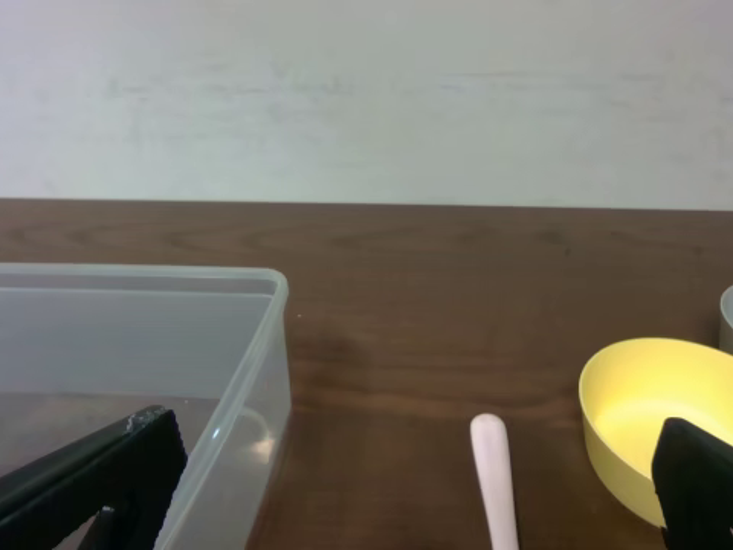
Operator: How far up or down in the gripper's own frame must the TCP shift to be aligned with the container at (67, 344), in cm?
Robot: 11.6 down
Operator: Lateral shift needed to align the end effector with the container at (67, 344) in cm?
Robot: 24.0 left
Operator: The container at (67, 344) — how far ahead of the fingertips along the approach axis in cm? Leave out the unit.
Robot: 21.7
